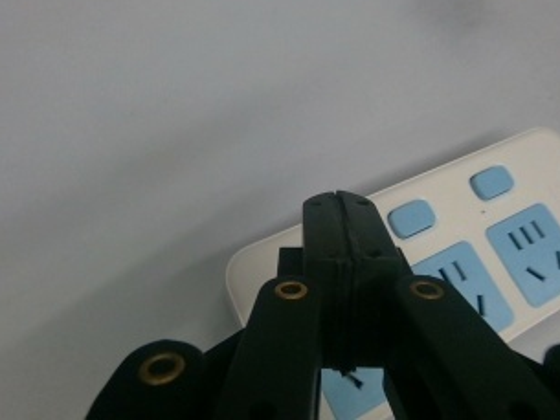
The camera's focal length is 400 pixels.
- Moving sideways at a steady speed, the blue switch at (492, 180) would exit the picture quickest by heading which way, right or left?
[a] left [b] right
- [b] right
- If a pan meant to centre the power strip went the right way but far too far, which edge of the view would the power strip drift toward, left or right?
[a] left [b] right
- [a] left
